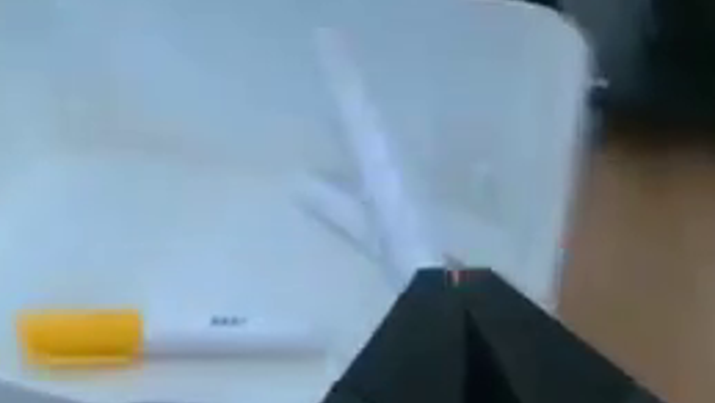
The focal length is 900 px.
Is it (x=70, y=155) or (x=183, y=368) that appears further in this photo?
(x=70, y=155)

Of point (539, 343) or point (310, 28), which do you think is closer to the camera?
point (539, 343)

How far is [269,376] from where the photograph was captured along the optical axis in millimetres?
265

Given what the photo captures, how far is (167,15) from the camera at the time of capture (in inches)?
11.89

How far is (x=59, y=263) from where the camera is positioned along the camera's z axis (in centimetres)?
29.3

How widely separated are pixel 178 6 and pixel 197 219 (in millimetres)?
73

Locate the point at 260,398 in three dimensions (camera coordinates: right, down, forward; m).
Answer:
(-0.028, 0.056, 0.259)

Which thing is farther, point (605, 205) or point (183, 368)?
point (605, 205)

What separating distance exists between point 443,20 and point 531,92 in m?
0.036

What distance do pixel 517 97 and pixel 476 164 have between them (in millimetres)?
29

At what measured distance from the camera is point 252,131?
32.1 centimetres

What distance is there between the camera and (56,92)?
1.071 feet

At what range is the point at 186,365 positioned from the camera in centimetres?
26.9

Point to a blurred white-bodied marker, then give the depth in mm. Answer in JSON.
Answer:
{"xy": [365, 169], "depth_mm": 300}

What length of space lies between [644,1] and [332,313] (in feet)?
0.616

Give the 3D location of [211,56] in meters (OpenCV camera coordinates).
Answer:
(-0.051, -0.050, 0.309)

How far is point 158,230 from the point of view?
0.305m

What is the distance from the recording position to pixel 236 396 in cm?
26.0
